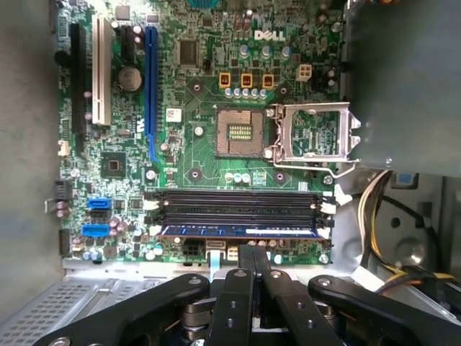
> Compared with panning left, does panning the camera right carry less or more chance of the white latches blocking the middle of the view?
More.
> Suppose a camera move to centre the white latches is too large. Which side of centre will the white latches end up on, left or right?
Left.
